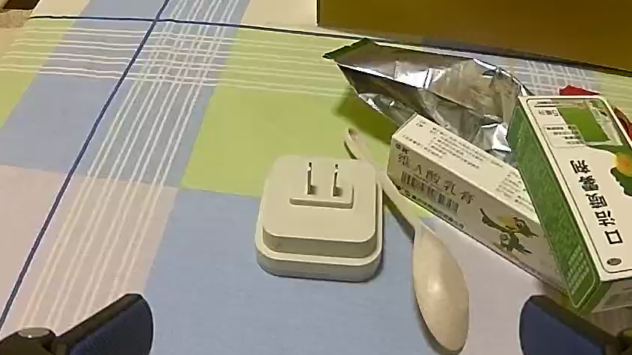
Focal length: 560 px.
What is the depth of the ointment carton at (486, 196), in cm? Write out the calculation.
Actual span ≈ 4.4 cm
Edge pixels: (465, 232), (507, 164)
Span in pixels = √((507 − 465)² + (232 − 164)²) = 80 px
Distance from the camera = focal length × actual span ÷ span in pixels = 560 × 4.4 ÷ 80 = 30.8 cm
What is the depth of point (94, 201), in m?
0.310
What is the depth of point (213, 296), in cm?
27.4
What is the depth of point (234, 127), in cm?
36.2
